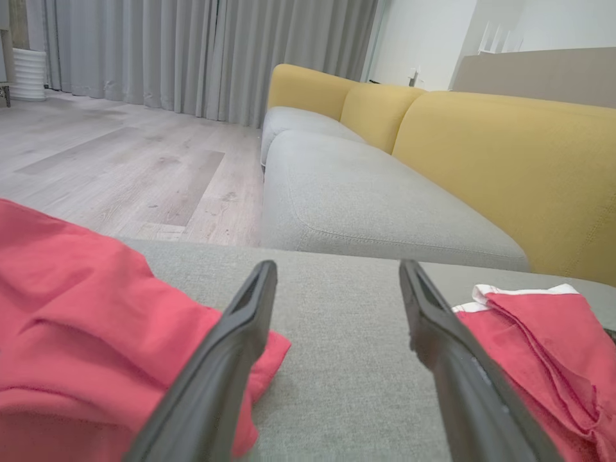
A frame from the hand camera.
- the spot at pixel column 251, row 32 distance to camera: 122.4 in
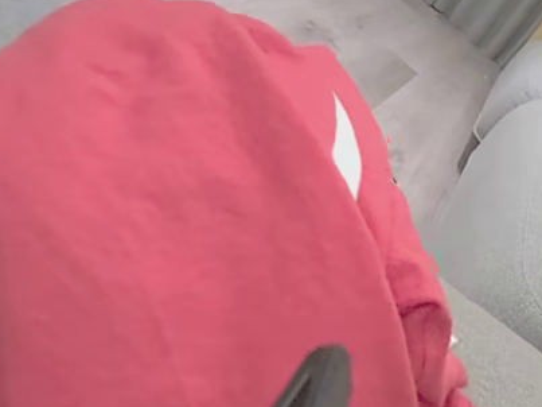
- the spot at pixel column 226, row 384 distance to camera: 5.8 in
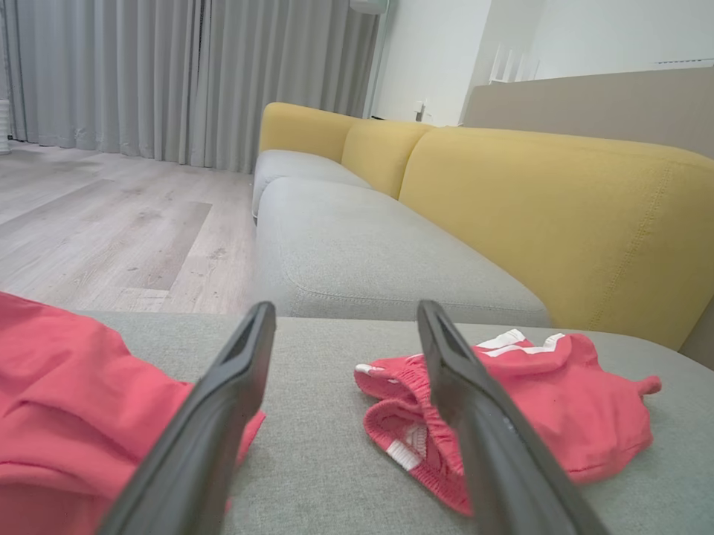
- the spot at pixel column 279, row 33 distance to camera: 122.9 in
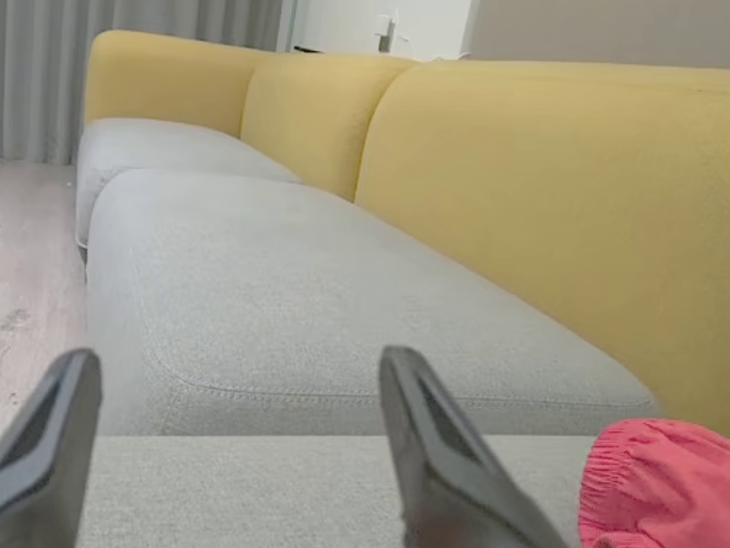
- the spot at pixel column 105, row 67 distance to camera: 102.5 in
